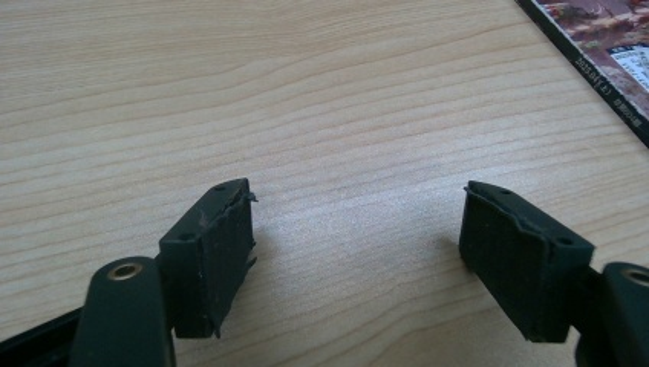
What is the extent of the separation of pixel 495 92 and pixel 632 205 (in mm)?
62

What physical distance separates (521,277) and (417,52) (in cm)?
11.4

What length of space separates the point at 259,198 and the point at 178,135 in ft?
0.14

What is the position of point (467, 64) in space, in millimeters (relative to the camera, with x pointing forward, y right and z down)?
(147, 63, -53)

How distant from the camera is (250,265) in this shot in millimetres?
101

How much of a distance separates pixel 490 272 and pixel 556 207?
2.11 inches

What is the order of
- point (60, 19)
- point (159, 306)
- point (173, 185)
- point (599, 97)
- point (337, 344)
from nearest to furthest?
point (159, 306) < point (337, 344) < point (173, 185) < point (599, 97) < point (60, 19)

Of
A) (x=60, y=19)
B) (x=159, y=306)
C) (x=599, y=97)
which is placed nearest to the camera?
(x=159, y=306)

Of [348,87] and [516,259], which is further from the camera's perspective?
[348,87]

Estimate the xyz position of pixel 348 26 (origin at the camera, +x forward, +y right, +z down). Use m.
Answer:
(0.160, 0.011, -0.076)

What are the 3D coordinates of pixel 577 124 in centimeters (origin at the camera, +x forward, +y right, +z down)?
(13.0, 10.0, -2.3)

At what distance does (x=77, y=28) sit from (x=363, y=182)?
0.522 ft

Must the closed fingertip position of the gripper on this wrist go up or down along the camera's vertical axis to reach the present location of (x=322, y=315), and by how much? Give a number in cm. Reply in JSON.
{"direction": "down", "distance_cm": 3.1}

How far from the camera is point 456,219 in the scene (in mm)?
110

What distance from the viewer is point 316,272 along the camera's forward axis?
102 millimetres

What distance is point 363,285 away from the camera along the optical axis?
100 millimetres

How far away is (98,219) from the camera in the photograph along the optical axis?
111 millimetres

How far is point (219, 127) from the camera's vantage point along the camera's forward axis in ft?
0.43

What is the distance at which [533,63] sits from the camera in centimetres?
14.7

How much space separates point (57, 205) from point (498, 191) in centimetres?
13.9

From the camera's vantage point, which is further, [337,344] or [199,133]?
[199,133]

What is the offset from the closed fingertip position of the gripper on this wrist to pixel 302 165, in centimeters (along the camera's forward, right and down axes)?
(0.7, -1.8, -1.4)

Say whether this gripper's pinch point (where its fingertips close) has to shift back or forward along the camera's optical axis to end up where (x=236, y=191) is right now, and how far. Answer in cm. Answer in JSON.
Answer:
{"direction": "back", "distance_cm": 3.0}

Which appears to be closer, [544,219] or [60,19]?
[544,219]

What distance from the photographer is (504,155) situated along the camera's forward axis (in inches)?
4.84

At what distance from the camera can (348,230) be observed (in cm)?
10.9

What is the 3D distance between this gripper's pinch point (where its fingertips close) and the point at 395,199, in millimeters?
15
